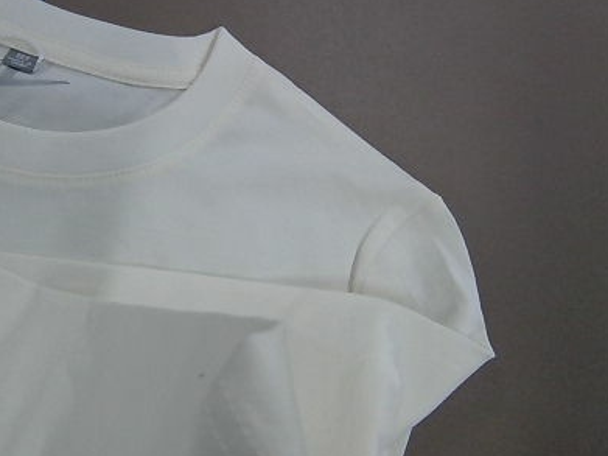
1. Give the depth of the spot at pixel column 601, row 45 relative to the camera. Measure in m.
0.450 m
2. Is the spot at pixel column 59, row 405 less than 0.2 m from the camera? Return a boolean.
False
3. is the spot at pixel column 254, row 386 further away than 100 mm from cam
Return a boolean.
True
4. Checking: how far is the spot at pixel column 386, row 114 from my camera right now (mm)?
383 mm
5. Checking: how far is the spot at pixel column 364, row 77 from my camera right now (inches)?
15.1 in
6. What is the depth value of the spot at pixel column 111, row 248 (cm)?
31.3 cm
